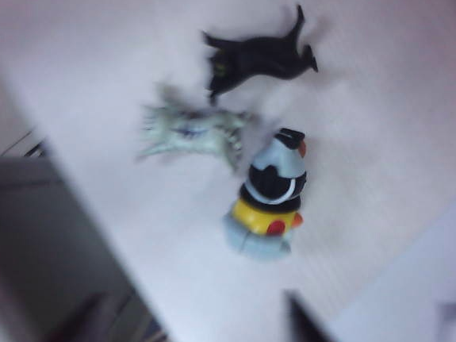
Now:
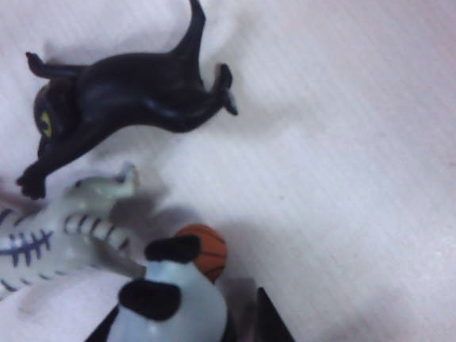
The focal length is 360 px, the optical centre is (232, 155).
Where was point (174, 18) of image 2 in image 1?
[283, 18]
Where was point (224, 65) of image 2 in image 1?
[308, 46]
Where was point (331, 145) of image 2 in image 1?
[363, 94]
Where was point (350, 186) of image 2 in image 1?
[371, 118]
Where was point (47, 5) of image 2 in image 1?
[214, 5]
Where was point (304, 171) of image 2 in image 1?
[346, 108]
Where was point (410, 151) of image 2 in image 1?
[407, 101]
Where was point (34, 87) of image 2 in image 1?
[203, 51]
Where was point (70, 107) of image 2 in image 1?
[232, 62]
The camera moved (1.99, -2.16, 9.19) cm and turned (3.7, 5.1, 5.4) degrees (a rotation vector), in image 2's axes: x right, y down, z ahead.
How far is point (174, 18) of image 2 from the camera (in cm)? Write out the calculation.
Match in image 1: (283, 18)
Lens distortion: small
With the camera's turn undone = (283, 18) rotated by (-3.7, -5.1, -5.4) degrees = (238, 42)
Disparity in x = 238 − 174 = 64 px
Pixels from centre = 238 − 232 = 6 px
Depth = (focal length × move right − pixels from centre × move ahead) ÷ disparity = (360 × 1.99 − 6 × 9.19) ÷ 64 = (716.4 − 55.14) ÷ 64 = 661.26 ÷ 64 = 10.3 cm
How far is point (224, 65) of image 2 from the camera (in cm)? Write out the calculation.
Match in image 1: (308, 46)
Lens distortion: small
With the camera's turn undone = (308, 46) rotated by (-3.7, -5.1, -5.4) degrees = (265, 67)
Disparity in x = 265 − 224 = 41 px
Pixels from centre = 265 − 232 = 33 px
Depth = (focal length × move right − pixels from centre × move ahead) ÷ disparity = (360 × 1.99 − 33 × 9.19) ÷ 41 = (716.4 − 303.27) ÷ 41 = 413.13 ÷ 41 = 10.1 cm
